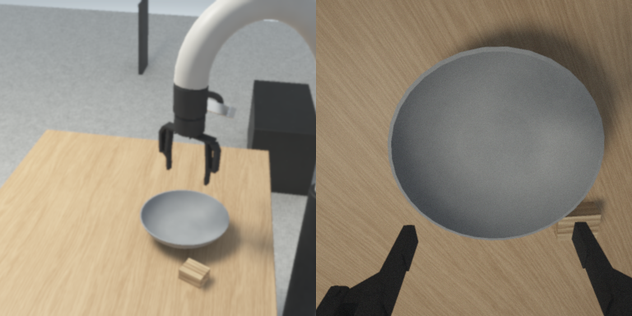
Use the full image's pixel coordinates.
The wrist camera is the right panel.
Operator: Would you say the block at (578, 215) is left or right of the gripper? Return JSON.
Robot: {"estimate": "right"}
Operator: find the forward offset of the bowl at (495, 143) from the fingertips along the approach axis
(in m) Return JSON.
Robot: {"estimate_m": 0.132}
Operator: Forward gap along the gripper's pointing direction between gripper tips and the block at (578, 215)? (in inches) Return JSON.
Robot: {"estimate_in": 4.5}
